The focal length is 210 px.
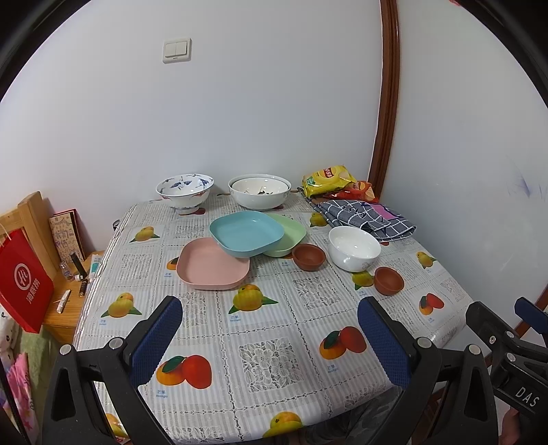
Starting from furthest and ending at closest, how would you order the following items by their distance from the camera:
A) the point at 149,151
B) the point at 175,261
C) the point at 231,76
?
the point at 149,151, the point at 231,76, the point at 175,261

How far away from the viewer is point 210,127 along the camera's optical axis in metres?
0.602

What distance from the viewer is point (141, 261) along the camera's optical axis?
415 millimetres

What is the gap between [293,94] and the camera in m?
0.604

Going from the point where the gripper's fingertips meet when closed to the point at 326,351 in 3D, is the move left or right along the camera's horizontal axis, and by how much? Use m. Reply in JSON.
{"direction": "right", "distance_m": 0.087}

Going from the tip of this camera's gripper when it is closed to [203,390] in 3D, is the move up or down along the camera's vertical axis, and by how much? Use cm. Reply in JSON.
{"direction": "down", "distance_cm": 17.0}

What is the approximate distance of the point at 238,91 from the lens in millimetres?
557

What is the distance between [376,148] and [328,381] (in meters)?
0.889

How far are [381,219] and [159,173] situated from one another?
2.443 ft

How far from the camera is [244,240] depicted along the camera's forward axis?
0.453 meters

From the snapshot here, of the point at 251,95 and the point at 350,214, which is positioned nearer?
the point at 350,214

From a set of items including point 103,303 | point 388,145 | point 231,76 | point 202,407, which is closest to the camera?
point 202,407

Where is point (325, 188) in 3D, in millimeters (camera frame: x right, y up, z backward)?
(187, 171, -691)

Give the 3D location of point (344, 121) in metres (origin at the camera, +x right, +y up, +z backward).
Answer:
(0.290, 0.460, -0.698)

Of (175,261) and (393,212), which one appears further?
(393,212)

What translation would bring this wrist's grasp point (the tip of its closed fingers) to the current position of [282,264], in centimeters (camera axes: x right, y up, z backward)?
(2.5, -2.1, -32.0)

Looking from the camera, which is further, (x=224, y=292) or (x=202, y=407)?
(x=224, y=292)

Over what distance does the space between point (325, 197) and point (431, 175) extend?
419mm

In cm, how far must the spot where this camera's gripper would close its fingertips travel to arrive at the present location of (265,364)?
19.8

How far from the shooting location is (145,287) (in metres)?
0.357

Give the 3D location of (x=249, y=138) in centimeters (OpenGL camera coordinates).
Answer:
(-7.2, 33.9, -66.0)

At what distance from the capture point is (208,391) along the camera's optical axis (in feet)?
0.719

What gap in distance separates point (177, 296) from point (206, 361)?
0.465ft

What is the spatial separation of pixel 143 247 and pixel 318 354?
1.480 ft

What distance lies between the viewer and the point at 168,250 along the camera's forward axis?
452 mm

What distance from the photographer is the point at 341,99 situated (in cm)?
64.3

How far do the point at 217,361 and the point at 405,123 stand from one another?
96.0cm
